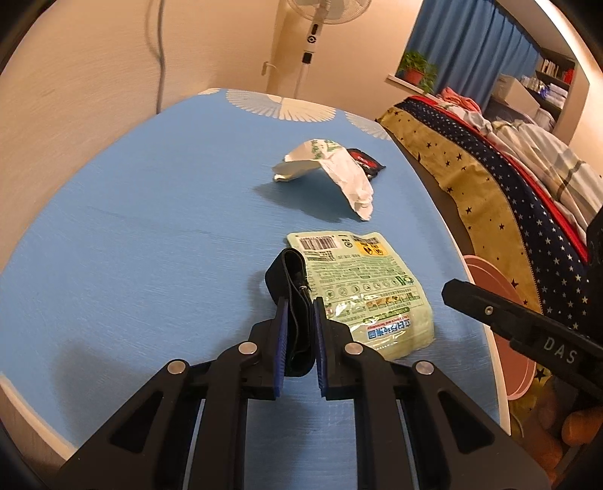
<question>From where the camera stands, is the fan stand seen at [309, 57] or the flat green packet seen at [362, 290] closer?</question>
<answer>The flat green packet, it seems.</answer>
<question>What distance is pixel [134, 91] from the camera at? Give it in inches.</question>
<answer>8.5 in or so.</answer>
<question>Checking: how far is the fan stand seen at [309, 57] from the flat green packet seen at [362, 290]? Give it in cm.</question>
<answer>About 134.0 cm.</answer>
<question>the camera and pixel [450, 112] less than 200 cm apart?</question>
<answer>yep</answer>
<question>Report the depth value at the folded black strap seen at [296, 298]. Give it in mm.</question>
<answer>Depth: 123 mm.</answer>
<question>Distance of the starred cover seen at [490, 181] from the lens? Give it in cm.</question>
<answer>That's 39.9 cm.</answer>
